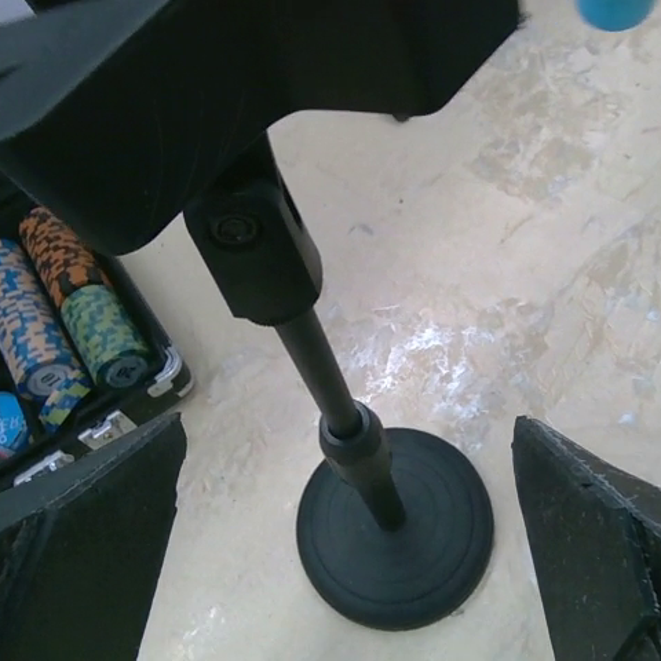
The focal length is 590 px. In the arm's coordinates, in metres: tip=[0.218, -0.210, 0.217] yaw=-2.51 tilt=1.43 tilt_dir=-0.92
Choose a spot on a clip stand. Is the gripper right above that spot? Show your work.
Clip stand: pixel (376, 544)
Spot straight below the gripper: (419, 582)
Offset right in the picture ≈ -0.023 m
Offset up in the picture ≈ 0.019 m
Picture right, in the arm's axes = (cos(yaw), sin(yaw)) = (cos(-2.51), sin(-2.51)) = (-0.807, -0.590)
Picture up, in the arm's axes = (-sin(yaw), cos(yaw)) = (0.590, -0.807)
Move = offset right × picture right + offset up × picture up = -0.023 × (-0.807, -0.590) + 0.019 × (0.590, -0.807) = (0.030, -0.002) m
Target = tip + move = (0.218, -0.210) + (0.030, -0.002) = (0.248, -0.212) m
Distance to move = √(0.030² + (-0.002)²) = 0.030 m
Lined up (within 0.02 m)? 0.030 ≥ 0.02, so no
